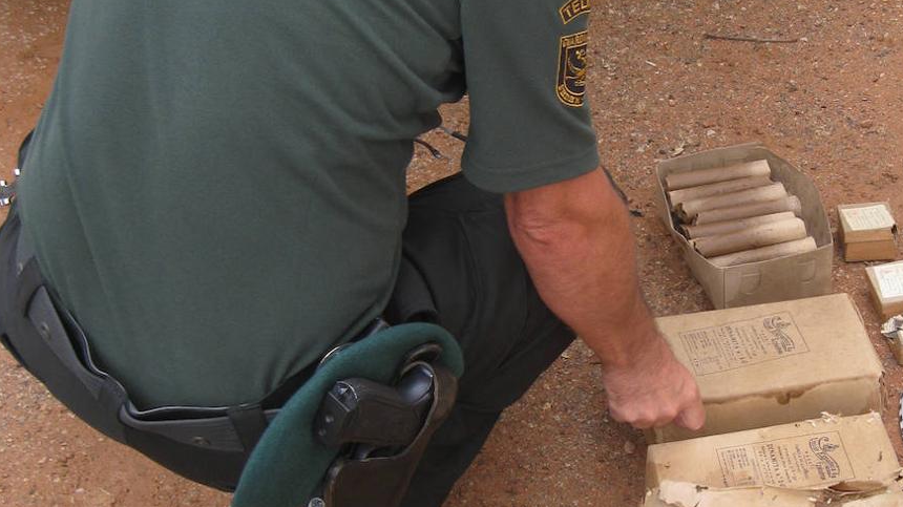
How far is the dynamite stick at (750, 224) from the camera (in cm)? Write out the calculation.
Opposite edges: (685, 233), (796, 214)
Physical size ≈ 24.7 cm
Apparent size = √((796 - 685)² + (233 - 214)²) = 113 px
Focal length ≈ 1150 px
Depth = focal length × physical size / apparent size = 1150 × 24.7 / 113 = 251.4 cm
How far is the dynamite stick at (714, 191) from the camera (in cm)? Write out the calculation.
Opposite edges: (670, 201), (769, 178)
Physical size ≈ 23.3 cm
Apparent size = √((769 - 670)² + (201 - 178)²) = 102 px
Depth = focal length × physical size / apparent size = 1150 × 23.3 / 102 = 262.7 cm
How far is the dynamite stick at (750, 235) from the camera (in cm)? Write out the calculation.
Opposite edges: (696, 251), (804, 224)
Physical size ≈ 24.0 cm
Apparent size = √((804 - 696)² + (251 - 224)²) = 111 px
Depth = focal length × physical size / apparent size = 1150 × 24.0 / 111 = 248.6 cm
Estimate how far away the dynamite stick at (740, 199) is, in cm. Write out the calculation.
Opposite edges: (683, 211), (785, 189)
Physical size ≈ 23.5 cm
Apparent size = √((785 - 683)² + (211 - 189)²) = 104 px
Depth = focal length × physical size / apparent size = 1150 × 23.5 / 104 = 259.9 cm
